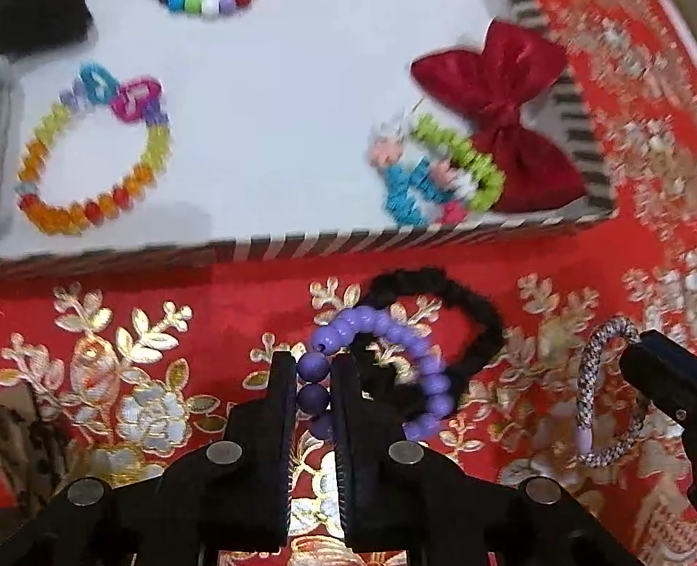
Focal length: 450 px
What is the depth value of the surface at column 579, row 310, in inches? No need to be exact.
9 in
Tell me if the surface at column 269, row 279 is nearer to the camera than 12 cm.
No
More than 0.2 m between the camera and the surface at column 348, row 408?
No
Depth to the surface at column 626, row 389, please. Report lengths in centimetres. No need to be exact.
22 cm
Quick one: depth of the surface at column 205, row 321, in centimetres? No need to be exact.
17 cm
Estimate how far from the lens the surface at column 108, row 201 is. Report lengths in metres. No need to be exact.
0.16 m
